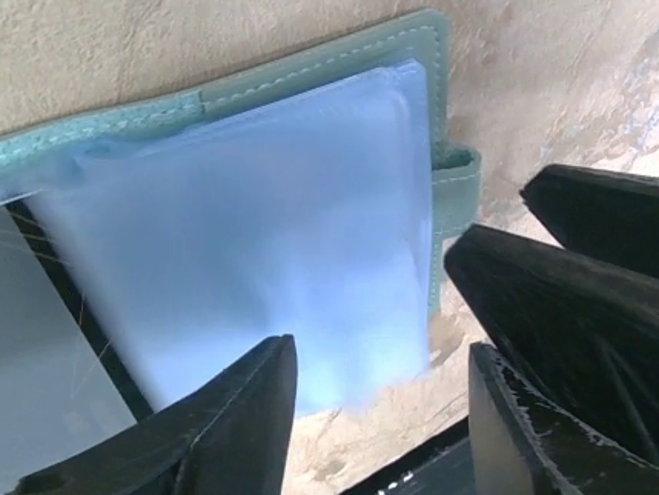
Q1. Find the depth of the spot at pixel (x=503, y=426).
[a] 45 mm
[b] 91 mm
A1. [b]

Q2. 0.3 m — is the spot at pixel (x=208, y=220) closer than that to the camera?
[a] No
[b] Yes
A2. [b]

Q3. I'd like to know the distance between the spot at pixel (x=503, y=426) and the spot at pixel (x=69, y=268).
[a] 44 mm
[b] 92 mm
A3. [b]

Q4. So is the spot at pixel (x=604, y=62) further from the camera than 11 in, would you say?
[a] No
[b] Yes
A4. [a]

